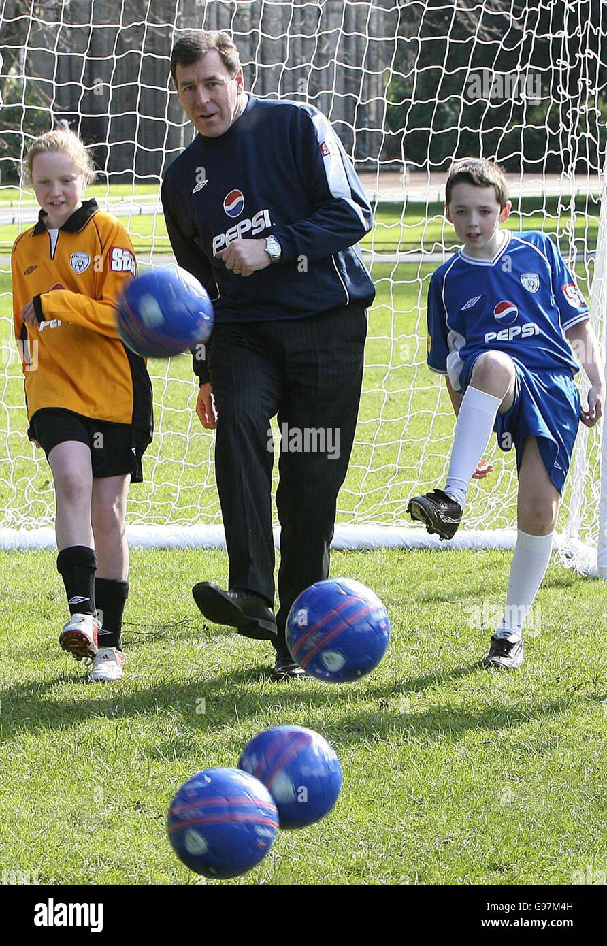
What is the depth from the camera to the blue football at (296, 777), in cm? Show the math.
Opposite edges: (264, 730), (325, 817)
True size across the line of sight ≈ 28.4 cm
Size in the image = √((325 − 264)² + (817 − 730)²) = 106 px
Focal length ≈ 2220 px
Distance = focal length × true size ÷ size in the image = 2220 × 28.4 ÷ 106 = 594.8 cm
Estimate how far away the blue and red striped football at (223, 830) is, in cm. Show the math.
Opposite edges: (223, 767), (223, 879)
True size across the line of sight ≈ 27.2 cm
Size in the image = 879 − 767 = 112 px
Distance = focal length × true size ÷ size in the image = 2220 × 27.2 ÷ 112 = 539.1 cm
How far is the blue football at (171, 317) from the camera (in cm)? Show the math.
Opposite edges: (116, 312), (214, 312)
True size across the line of sight ≈ 30.8 cm
Size in the image = 214 − 116 = 98 px
Distance = focal length × true size ÷ size in the image = 2220 × 30.8 ÷ 98 = 697.7 cm
